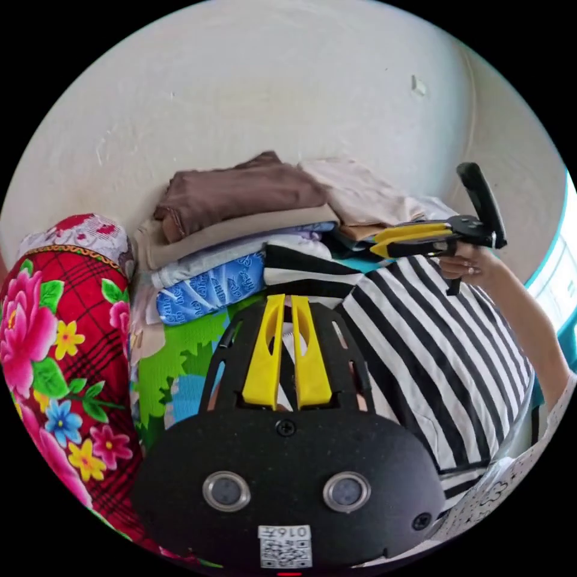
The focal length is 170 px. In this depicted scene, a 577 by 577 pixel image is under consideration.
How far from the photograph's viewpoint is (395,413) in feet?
0.637

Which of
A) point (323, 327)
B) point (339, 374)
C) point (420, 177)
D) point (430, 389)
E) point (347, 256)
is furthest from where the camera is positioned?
point (420, 177)

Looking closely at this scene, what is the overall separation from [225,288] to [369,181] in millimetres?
527

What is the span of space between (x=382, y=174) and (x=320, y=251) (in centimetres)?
68.3

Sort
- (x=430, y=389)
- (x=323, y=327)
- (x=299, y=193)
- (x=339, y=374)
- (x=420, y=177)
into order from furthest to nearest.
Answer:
(x=420, y=177)
(x=299, y=193)
(x=430, y=389)
(x=323, y=327)
(x=339, y=374)

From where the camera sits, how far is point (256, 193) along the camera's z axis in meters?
0.280

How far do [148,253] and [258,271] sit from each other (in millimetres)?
204

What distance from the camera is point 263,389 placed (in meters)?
0.063

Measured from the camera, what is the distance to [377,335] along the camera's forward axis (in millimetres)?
285

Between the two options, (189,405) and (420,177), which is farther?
(420,177)

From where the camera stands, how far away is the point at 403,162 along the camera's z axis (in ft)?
2.010

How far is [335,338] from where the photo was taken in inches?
3.33

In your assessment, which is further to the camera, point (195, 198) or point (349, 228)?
point (349, 228)

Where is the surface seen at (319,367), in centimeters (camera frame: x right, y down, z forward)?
(1.2, 3.3, 7.1)

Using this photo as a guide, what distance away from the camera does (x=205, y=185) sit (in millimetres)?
296

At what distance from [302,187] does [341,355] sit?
13.61 inches

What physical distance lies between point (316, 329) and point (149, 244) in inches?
12.19

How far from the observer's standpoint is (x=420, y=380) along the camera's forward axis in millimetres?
221

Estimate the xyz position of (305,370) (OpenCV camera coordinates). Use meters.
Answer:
(0.006, 0.034, 0.070)

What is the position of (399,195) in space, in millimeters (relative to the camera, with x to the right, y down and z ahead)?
(319, -287, 392)

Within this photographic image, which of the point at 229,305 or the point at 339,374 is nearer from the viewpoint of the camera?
the point at 339,374

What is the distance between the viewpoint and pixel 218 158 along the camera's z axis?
0.388 metres

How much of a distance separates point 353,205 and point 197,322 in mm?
442
